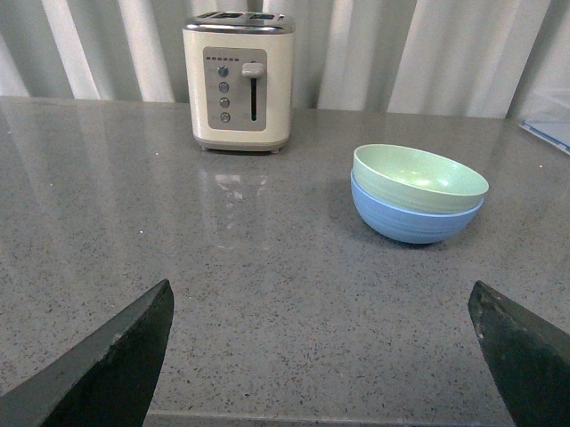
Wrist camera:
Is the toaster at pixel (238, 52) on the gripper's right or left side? left
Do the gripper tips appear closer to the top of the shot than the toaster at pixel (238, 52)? no
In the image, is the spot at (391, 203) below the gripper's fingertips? no
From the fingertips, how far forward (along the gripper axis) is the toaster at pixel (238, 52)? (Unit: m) approximately 0.436 m
